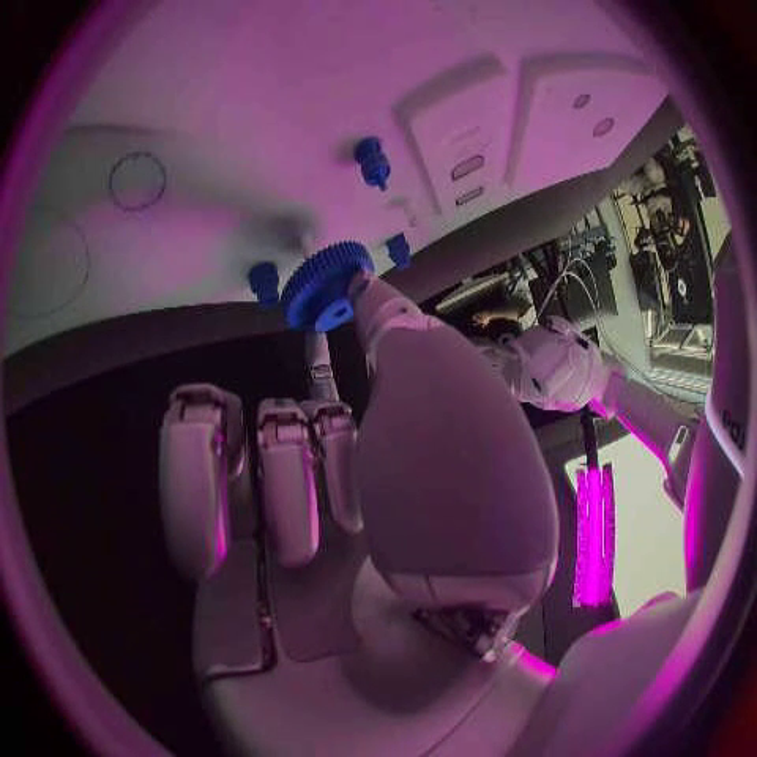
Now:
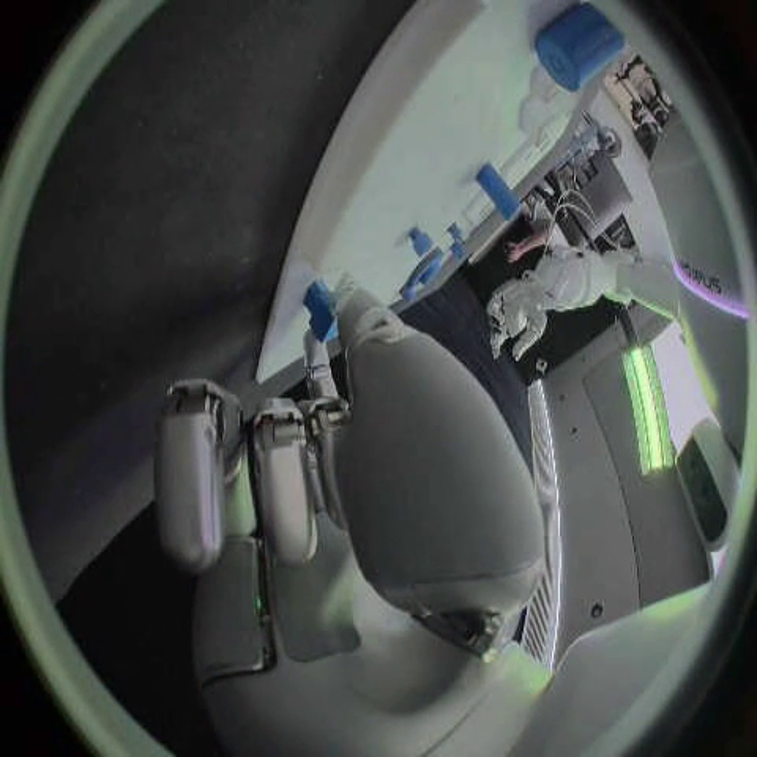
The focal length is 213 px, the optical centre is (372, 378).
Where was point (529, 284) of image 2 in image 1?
[507, 353]
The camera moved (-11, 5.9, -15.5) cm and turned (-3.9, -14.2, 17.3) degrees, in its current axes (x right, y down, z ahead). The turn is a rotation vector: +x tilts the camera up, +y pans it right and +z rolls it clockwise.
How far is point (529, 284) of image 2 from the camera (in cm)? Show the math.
Same point in image 1: (507, 353)
Lens distortion: too large to triangulate
Depth by eye ≈ 33.0 cm
